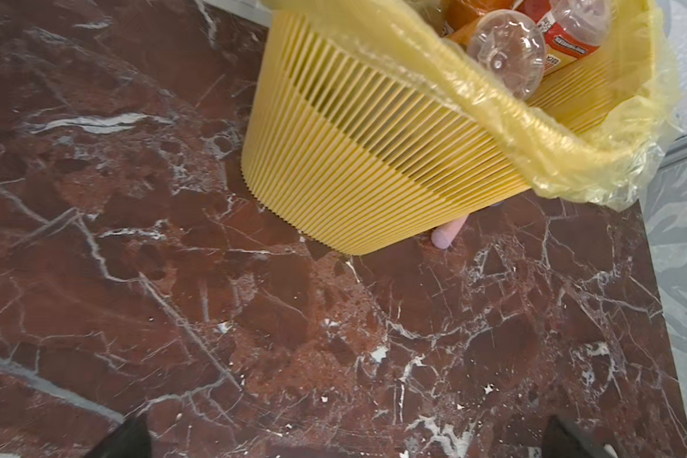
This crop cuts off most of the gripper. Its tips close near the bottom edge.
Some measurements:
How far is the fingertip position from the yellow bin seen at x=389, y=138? 185 millimeters
